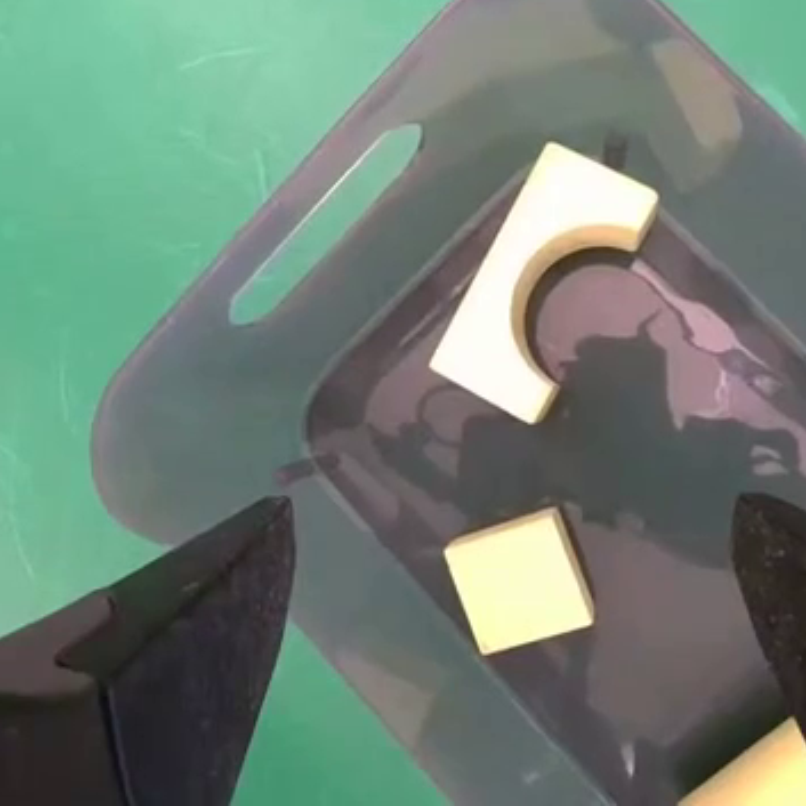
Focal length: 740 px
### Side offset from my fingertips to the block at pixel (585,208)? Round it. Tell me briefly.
It's 2 cm right.

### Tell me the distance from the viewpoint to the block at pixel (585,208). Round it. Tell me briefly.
Roughly 17 cm from the viewpoint.

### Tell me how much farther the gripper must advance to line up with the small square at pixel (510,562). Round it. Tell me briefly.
The small square at pixel (510,562): 7 cm.

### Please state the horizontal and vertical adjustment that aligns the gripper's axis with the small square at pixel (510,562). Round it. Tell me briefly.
It's 1 cm right and 5 cm down.

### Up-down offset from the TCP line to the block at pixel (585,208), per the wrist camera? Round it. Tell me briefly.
Nudge it 4 cm up.

